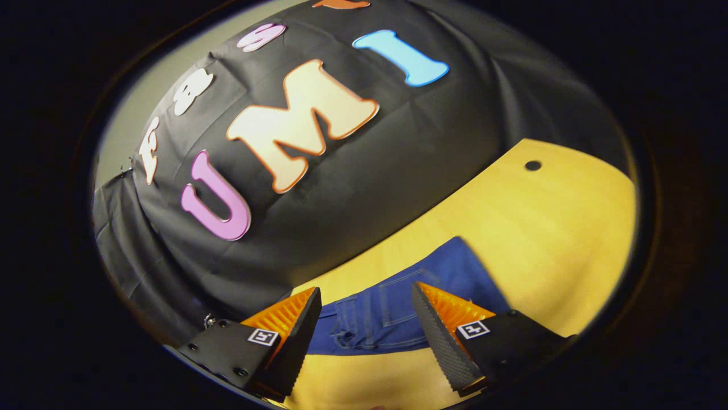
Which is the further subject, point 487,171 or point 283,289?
point 283,289

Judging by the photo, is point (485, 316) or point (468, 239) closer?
point (485, 316)

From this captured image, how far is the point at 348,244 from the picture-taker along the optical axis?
1.928ft

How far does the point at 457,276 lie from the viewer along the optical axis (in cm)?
28.3

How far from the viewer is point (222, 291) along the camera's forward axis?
58.3 cm

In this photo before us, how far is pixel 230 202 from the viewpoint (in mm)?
464

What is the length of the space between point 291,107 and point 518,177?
678mm

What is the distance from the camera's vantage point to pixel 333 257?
1.978ft

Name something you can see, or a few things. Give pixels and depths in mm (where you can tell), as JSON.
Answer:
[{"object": "table", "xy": [546, 227]}, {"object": "jeans", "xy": [397, 312], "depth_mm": 293}]

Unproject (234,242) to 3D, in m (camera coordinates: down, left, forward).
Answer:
(0.134, 0.467, 0.527)

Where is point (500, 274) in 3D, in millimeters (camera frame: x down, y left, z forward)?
(131, -246, 239)

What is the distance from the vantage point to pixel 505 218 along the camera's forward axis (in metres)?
0.326

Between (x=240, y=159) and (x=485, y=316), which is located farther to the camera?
(x=240, y=159)

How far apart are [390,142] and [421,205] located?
0.772 ft

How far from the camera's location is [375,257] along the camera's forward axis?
21.72 inches

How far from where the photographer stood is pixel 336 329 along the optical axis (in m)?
0.326

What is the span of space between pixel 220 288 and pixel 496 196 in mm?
1142

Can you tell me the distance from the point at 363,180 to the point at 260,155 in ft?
1.032
